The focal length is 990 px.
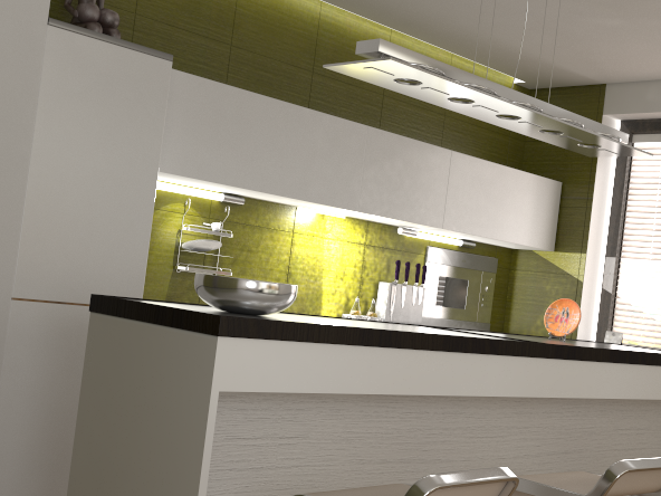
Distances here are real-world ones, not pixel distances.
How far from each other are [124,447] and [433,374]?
973mm

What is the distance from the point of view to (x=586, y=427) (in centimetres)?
411

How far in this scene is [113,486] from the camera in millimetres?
2833

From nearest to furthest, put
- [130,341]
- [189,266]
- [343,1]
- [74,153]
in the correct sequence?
[130,341] → [74,153] → [189,266] → [343,1]

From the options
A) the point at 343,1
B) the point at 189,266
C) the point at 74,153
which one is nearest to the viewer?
the point at 74,153

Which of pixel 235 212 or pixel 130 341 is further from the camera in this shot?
pixel 235 212

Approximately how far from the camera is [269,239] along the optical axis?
16.3ft

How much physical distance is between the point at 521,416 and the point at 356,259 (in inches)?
70.9

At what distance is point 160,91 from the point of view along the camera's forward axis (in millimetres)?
3970

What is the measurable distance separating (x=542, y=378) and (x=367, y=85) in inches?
92.9

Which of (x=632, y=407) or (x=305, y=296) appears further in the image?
(x=305, y=296)

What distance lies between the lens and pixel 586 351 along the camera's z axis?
3.70 m

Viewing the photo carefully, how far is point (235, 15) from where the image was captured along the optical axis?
15.7 feet

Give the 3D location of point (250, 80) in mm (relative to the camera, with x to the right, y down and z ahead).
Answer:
(-385, -809, 4848)

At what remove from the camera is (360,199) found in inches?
194

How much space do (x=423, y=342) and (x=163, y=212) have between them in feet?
6.13

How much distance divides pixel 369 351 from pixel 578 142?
5.78 feet

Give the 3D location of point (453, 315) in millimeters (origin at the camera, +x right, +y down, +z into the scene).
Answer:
(745, 408, 5940)

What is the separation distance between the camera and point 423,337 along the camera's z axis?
3.08 m

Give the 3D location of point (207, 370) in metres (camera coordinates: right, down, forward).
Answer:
(-0.32, 0.32, 2.57)

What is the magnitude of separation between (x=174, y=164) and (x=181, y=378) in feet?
5.60

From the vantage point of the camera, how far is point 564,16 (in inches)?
186

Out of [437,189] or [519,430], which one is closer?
[519,430]
